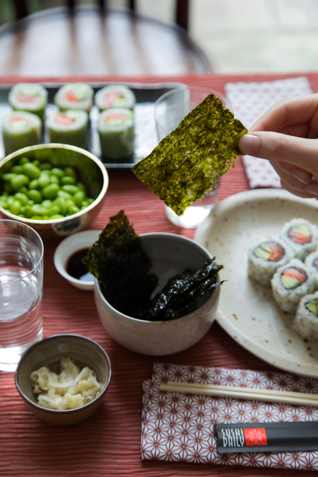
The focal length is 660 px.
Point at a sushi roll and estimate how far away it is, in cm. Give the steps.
Position in the image: (292, 285)
Opposite edges: (282, 309), (301, 261)
Apparent size = √((301 - 282)² + (309 - 261)²) = 52 px
Actual size ≈ 4.8 cm
Depth = focal length × actual size / apparent size = 660 × 4.8 / 52 = 60.9 cm
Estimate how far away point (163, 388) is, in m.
0.550
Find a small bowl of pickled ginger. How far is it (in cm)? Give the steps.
Position in the image: (63, 378)
Opposite edges: (22, 397), (108, 357)
Apparent size = √((108 - 22)² + (397 - 357)²) = 95 px
Actual size ≈ 7.6 cm
Depth = focal length × actual size / apparent size = 660 × 7.6 / 95 = 52.8 cm
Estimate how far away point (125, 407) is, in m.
0.548
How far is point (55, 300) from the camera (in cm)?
61.8
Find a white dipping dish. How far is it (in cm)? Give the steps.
Position in the image: (71, 250)
Opposite edges: (69, 283), (78, 232)
Apparent size = √((78 - 69)² + (283 - 232)²) = 52 px
Actual size ≈ 5.0 cm
Depth = focal length × actual size / apparent size = 660 × 5.0 / 52 = 63.5 cm
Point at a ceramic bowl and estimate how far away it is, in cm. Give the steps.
Position in the image: (172, 330)
Opposite edges: (140, 353), (190, 239)
Apparent size = √((190 - 140)² + (353 - 239)²) = 124 px
Actual size ≈ 10.2 cm
Depth = focal length × actual size / apparent size = 660 × 10.2 / 124 = 54.3 cm
